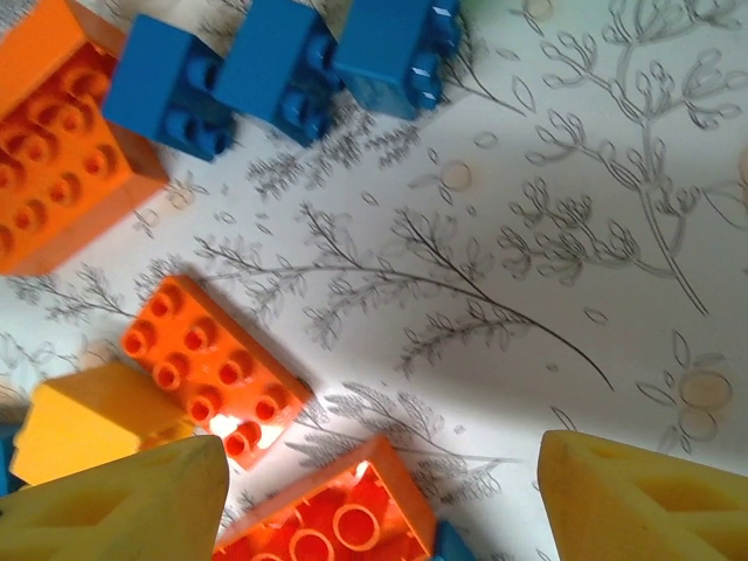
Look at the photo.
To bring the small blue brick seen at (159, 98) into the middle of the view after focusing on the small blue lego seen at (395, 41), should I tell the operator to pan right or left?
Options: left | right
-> left
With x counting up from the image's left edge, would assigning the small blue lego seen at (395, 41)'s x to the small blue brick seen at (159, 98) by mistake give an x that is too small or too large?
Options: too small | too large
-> too large
